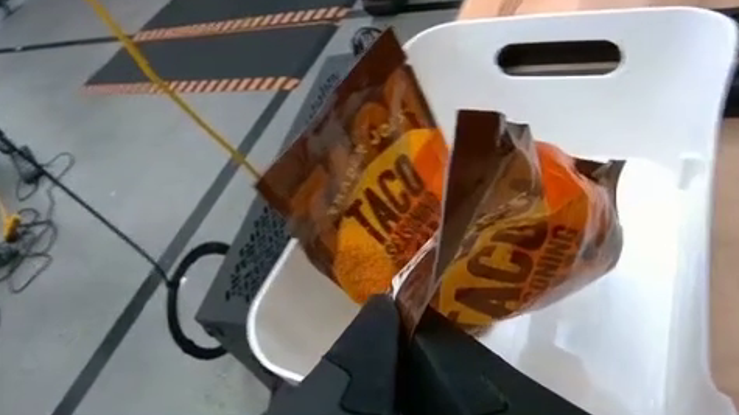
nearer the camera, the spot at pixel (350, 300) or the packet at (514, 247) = packet at (514, 247)
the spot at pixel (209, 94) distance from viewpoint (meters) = 2.22
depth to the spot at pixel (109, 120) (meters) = 2.35
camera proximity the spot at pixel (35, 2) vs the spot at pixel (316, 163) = spot at pixel (316, 163)
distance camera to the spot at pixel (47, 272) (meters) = 1.72
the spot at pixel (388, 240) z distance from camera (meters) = 0.18
